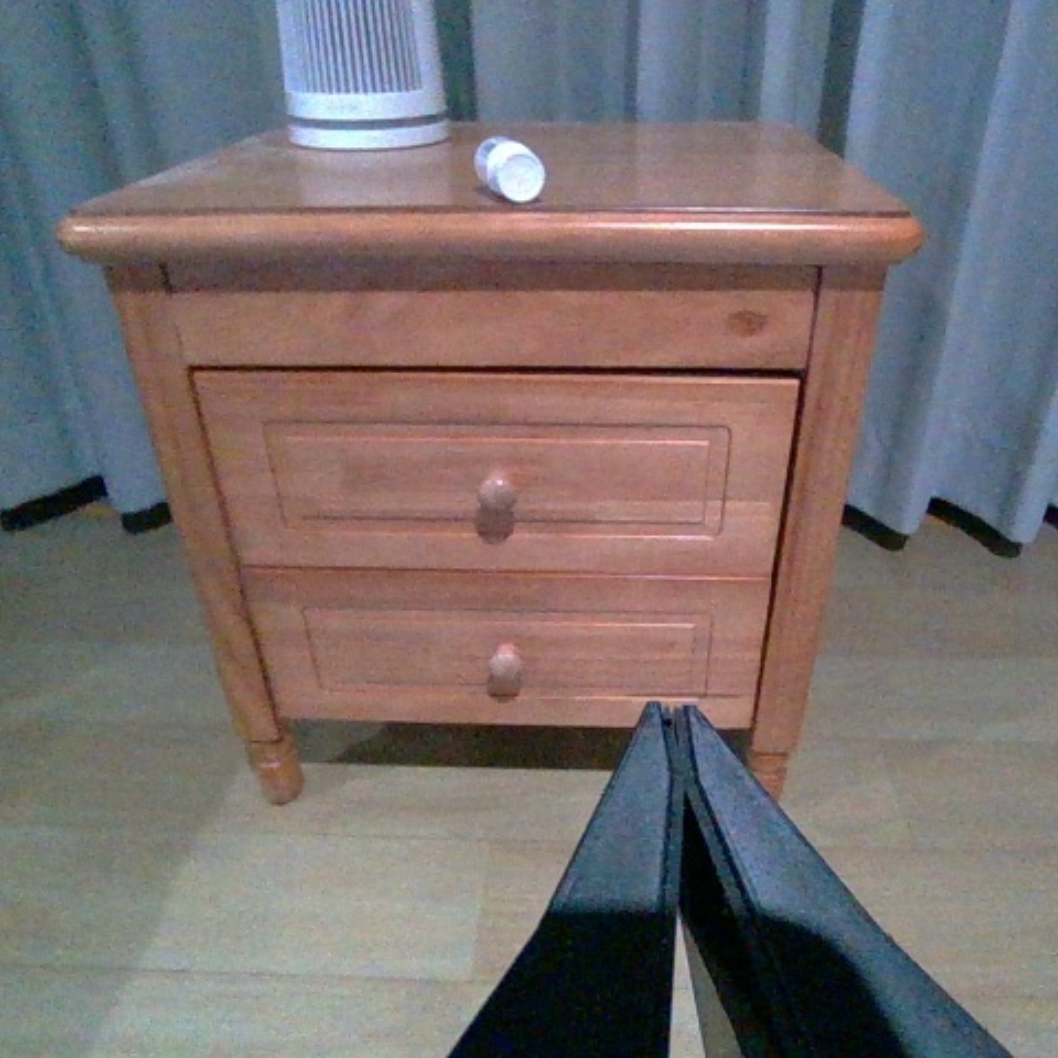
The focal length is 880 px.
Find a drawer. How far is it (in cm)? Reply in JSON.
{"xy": [344, 468], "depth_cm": 58.4}
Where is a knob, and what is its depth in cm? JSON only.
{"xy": [508, 666], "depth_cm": 66.7}
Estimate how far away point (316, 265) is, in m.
0.51
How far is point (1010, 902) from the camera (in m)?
0.69
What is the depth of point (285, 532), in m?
0.61
